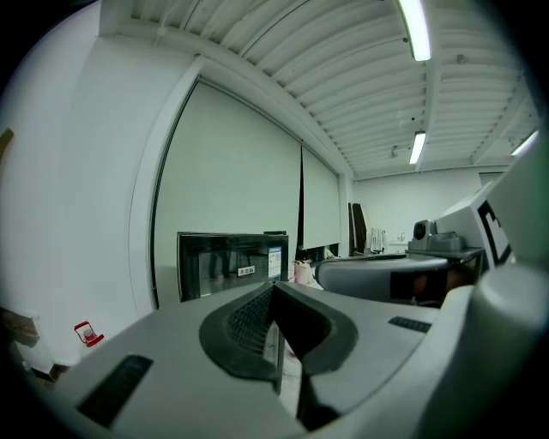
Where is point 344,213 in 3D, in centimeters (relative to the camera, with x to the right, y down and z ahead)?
(183.1, -14.7, 312.8)

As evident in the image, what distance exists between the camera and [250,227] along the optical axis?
1.287 m

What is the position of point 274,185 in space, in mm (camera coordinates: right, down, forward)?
(13, -407, 1563)

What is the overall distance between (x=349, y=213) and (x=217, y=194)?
324.9 centimetres

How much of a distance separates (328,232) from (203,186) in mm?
2404

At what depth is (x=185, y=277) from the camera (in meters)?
0.272

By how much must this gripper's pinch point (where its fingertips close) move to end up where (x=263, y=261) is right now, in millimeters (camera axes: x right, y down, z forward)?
(-43, 98, 329)

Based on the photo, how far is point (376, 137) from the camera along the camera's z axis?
1.961 metres

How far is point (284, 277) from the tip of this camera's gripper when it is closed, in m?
0.432

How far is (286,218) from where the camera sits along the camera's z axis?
5.593ft

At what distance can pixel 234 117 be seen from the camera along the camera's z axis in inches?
45.61

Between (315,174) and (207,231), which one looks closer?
(207,231)

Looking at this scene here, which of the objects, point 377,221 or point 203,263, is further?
point 377,221

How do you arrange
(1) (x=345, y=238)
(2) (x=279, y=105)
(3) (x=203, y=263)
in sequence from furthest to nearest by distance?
(1) (x=345, y=238) → (2) (x=279, y=105) → (3) (x=203, y=263)

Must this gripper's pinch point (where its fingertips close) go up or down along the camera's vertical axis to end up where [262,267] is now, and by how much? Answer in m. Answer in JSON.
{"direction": "down", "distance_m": 0.118}

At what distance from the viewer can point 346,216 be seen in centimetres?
309.5

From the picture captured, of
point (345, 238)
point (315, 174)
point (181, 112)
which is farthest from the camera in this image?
point (345, 238)

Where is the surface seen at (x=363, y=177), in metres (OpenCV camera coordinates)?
(2.746, -1.284, 3.431)

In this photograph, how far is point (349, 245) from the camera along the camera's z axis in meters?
3.026

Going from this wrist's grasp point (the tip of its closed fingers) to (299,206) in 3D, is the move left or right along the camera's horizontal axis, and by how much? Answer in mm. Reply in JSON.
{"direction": "right", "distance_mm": 388}

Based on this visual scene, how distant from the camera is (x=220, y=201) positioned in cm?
106.5

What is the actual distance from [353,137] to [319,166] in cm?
96.2

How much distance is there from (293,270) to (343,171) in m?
2.946

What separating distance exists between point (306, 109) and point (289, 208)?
1.618m

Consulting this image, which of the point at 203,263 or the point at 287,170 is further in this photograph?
the point at 287,170

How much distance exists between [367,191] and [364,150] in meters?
1.394

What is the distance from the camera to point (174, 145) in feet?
2.527
